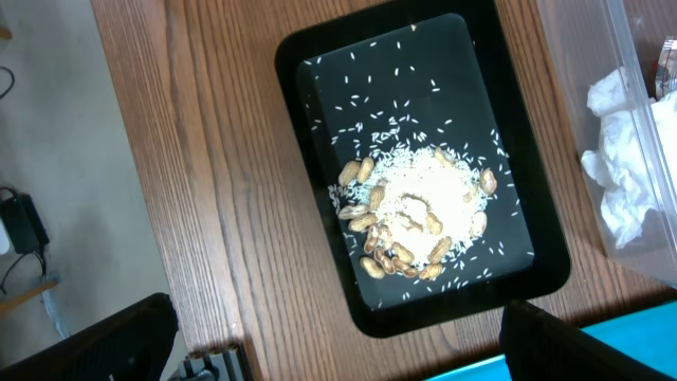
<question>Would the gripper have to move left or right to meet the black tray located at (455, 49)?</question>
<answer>right</answer>
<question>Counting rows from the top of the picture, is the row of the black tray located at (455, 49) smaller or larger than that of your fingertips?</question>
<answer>smaller</answer>
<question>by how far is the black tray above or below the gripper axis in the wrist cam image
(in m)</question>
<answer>up: 0.051</answer>
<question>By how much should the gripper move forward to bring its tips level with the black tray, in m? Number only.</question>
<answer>0.273</answer>
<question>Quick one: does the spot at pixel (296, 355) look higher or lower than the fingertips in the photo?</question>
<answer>lower</answer>
